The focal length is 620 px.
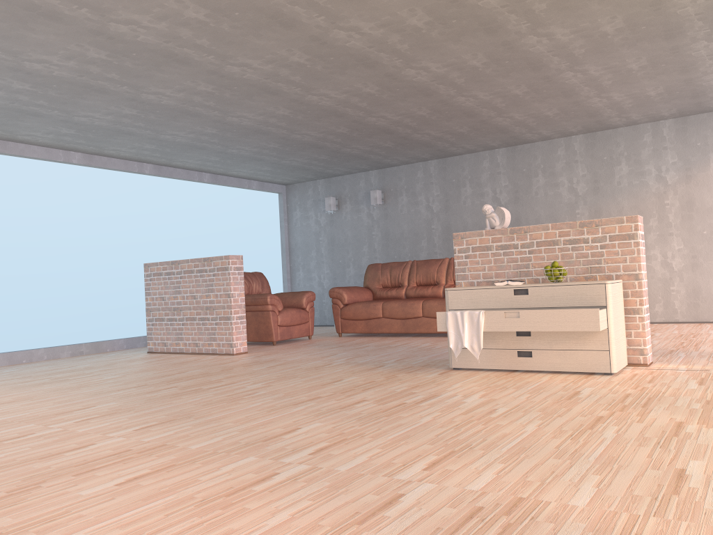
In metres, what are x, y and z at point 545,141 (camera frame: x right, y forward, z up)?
(2.54, 8.31, 1.70)

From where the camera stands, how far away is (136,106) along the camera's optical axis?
5.84 metres

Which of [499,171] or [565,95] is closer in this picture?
[565,95]

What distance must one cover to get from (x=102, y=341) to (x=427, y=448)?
20.4 ft

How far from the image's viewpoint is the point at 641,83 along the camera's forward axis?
597 cm

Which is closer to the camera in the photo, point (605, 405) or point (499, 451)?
point (499, 451)

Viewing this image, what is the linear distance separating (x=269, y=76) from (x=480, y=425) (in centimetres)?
359

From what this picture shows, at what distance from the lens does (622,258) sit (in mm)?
4370

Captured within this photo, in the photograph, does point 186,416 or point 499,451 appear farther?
point 186,416

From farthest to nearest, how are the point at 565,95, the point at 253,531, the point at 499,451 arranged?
1. the point at 565,95
2. the point at 499,451
3. the point at 253,531

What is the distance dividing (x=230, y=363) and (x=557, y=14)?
13.1ft

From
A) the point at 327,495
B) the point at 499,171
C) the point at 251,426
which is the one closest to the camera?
the point at 327,495

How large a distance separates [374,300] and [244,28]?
436cm

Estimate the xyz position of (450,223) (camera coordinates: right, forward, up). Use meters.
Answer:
(1.39, 9.08, 0.64)

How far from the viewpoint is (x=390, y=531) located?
5.53ft

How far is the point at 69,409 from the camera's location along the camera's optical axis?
381 centimetres

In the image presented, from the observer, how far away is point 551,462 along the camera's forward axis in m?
2.23

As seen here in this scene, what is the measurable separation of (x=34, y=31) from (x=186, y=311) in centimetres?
346

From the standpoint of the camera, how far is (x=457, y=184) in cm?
902

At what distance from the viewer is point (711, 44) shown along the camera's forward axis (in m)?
5.01

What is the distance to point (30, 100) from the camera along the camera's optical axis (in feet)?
18.1

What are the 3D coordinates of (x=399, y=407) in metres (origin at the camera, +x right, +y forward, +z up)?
(0.23, 3.36, -0.76)

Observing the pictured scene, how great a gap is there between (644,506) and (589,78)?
15.9ft
